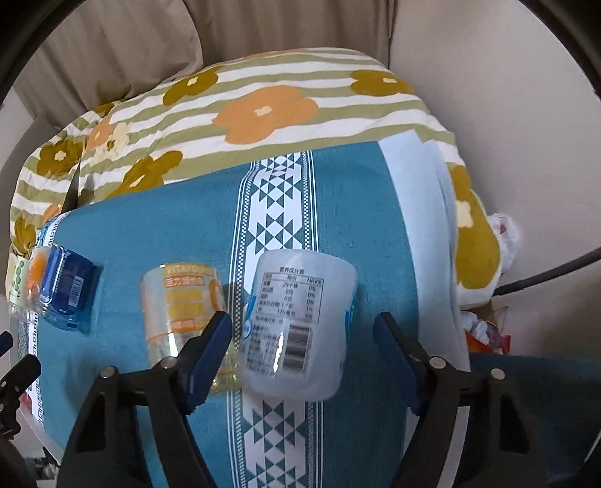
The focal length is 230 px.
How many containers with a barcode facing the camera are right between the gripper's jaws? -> Just one
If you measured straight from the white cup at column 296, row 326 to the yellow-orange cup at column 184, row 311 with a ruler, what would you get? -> 63mm
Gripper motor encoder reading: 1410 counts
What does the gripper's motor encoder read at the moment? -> The gripper's motor encoder reads 1410 counts.
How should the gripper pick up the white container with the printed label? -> Close the jaws gently around its sides and lift it slowly so it isn't squashed or tipped over.
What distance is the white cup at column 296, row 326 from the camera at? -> 101mm
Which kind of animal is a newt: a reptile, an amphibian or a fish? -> An amphibian
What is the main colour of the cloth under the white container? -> Blue
